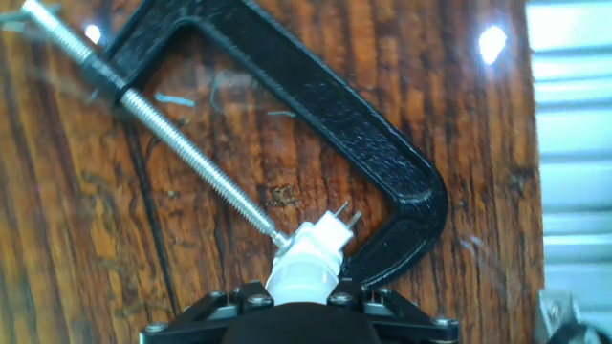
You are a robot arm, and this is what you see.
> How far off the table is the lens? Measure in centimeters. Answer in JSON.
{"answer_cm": 35.3}
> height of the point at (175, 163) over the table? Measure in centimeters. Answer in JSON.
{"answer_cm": 0.0}
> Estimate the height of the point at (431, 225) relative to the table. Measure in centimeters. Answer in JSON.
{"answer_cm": 1.6}
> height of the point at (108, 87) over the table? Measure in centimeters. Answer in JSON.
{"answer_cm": 2.7}
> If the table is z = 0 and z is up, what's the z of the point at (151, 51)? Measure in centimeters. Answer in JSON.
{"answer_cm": 2.0}
